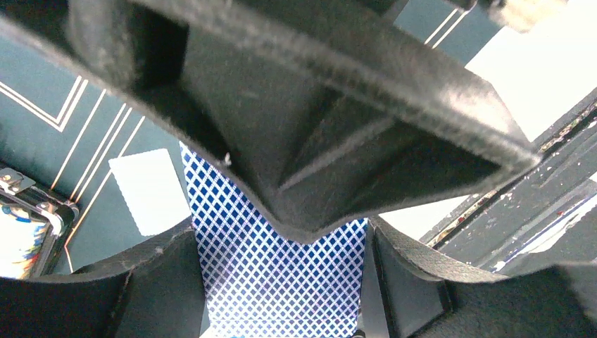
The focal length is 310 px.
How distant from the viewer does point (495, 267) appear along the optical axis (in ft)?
1.05

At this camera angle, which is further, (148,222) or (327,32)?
(148,222)

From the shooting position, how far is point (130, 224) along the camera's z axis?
32.2 centimetres

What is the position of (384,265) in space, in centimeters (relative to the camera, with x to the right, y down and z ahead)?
(2.3, 2.6, 8.4)

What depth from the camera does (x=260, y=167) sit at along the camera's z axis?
0.240ft

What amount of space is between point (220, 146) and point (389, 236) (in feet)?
0.19

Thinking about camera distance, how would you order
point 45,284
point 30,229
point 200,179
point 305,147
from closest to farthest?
point 45,284, point 305,147, point 200,179, point 30,229

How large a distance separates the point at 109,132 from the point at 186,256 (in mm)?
249

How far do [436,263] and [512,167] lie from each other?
3.6 centimetres

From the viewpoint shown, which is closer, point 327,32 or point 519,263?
point 327,32

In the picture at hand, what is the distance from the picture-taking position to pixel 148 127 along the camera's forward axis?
282 millimetres

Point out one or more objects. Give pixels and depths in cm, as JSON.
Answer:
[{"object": "dark green felt mat", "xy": [84, 127], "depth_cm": 28.5}, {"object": "blue-backed playing cards", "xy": [281, 299], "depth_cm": 12.1}]

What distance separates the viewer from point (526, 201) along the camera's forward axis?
29.3 cm

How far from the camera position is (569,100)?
25.8cm

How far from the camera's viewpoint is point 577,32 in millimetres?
238

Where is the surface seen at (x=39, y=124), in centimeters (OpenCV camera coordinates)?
(-24.9, -4.5, 28.7)

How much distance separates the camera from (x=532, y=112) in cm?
26.2

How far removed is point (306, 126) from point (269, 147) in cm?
1.1
